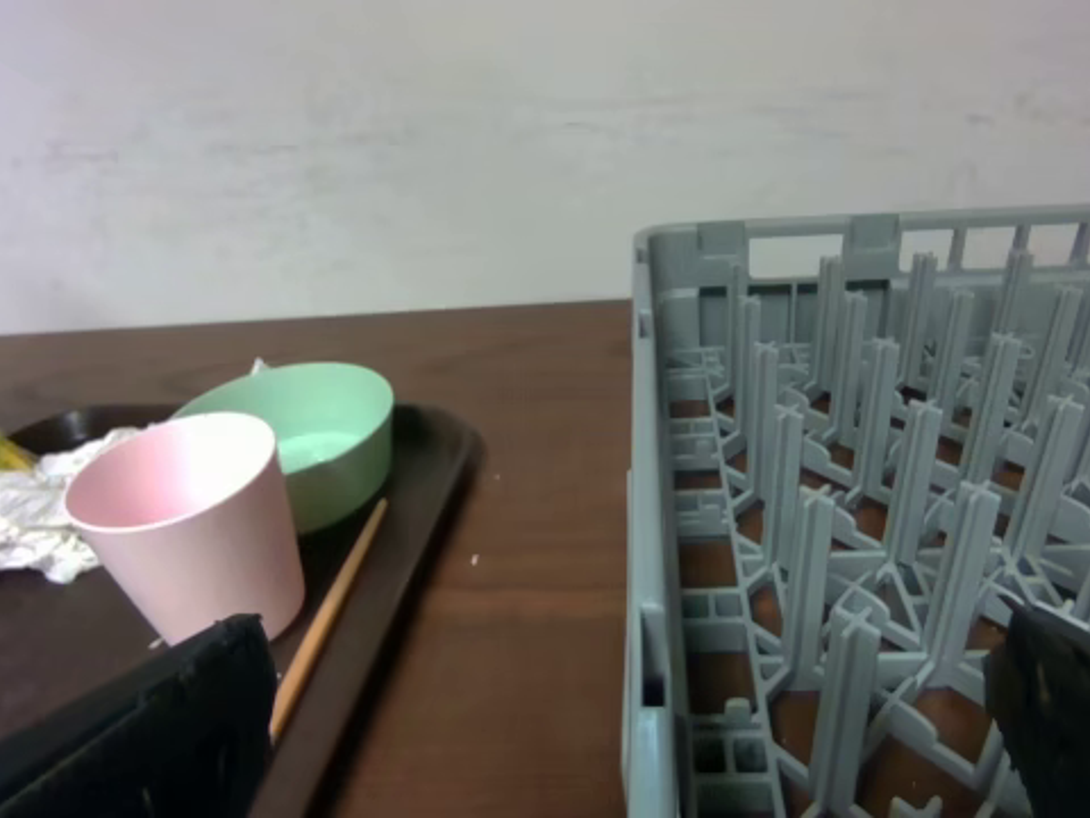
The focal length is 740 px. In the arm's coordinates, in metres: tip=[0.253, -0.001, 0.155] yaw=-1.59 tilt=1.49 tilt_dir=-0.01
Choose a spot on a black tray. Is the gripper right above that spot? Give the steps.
Black tray: pixel (7, 648)
Going straight down, the gripper lands: below the image
Offset right in the image ≈ -0.280 m
Offset up in the image ≈ 0.157 m
Image right, in the arm's axes = (cos(yaw), sin(yaw)) = (cos(-1.59), sin(-1.59)) = (-0.019, -1.000)
Image up, in the arm's axes = (-sin(yaw), cos(yaw)) = (1.000, -0.019)
Move = offset right · image right + offset up · image up = -0.280 · (-0.019, -1.000) + 0.157 · (1.000, -0.019) = (0.162, 0.277) m
Goal = tip + move = (0.253, -0.001) + (0.162, 0.277) = (0.415, 0.276) m
Length of the move = √(0.162² + 0.277²) = 0.321 m
Lined up (within 0.02 m)? 0.321 ≥ 0.02, so no
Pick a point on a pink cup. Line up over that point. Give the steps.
Pink cup: pixel (180, 569)
Going straight down, the gripper lands: below the image
Offset right in the image ≈ -0.168 m
Offset up in the image ≈ 0.135 m
Image right, in the arm's axes = (cos(yaw), sin(yaw)) = (cos(-1.59), sin(-1.59)) = (-0.019, -1.000)
Image up, in the arm's axes = (-sin(yaw), cos(yaw)) = (1.000, -0.019)
Move = offset right · image right + offset up · image up = -0.168 · (-0.019, -1.000) + 0.135 · (1.000, -0.019) = (0.138, 0.165) m
Goal = tip + move = (0.253, -0.001) + (0.138, 0.165) = (0.391, 0.164) m
Length of the move = √(0.138² + 0.165²) = 0.215 m
Already lined up (within 0.02 m)? 0.215 ≥ 0.02, so no
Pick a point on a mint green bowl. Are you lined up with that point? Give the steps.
Mint green bowl: pixel (325, 401)
Going straight down, the gripper lands: below the image
Offset right in the image ≈ -0.186 m
Offset up in the image ≈ 0.312 m
Image right, in the arm's axes = (cos(yaw), sin(yaw)) = (cos(-1.59), sin(-1.59)) = (-0.019, -1.000)
Image up, in the arm's axes = (-sin(yaw), cos(yaw)) = (1.000, -0.019)
Move = offset right · image right + offset up · image up = -0.186 · (-0.019, -1.000) + 0.312 · (1.000, -0.019) = (0.316, 0.180) m
Goal = tip + move = (0.253, -0.001) + (0.316, 0.180) = (0.569, 0.179) m
Length of the move = √(0.316² + 0.180²) = 0.364 m
Lined up (within 0.02 m)? 0.364 ≥ 0.02, so no
